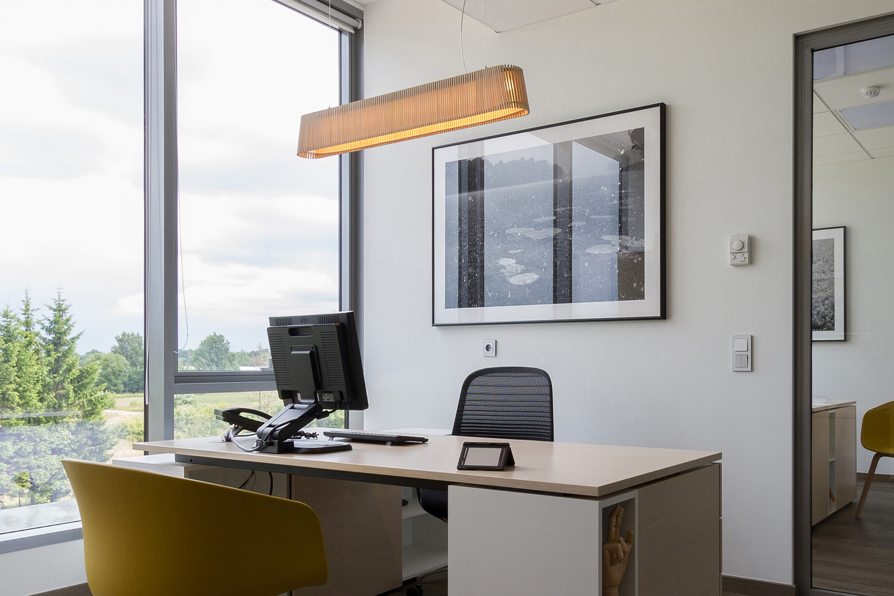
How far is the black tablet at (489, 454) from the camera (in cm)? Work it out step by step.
Endpoints: (458, 460), (514, 461)
True span ≈ 15.4 cm
Span in the image = √((514 - 458)² + (461 - 460)²) = 56 px
Focal length ≈ 720 px
Depth = focal length · true span / span in the image = 720 · 15.4 / 56 = 198.0 cm
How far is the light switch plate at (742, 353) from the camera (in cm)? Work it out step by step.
Endpoints: (741, 335), (741, 371)
True span ≈ 16.0 cm
Span in the image = 371 - 335 = 36 px
Depth = focal length · true span / span in the image = 720 · 16.0 / 36 = 320.0 cm
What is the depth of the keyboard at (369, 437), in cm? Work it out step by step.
Endpoints: (323, 432), (426, 442)
True span ≈ 37.8 cm
Span in the image = √((426 - 323)² + (442 - 432)²) = 103 px
Depth = focal length · true span / span in the image = 720 · 37.8 / 103 = 264.2 cm
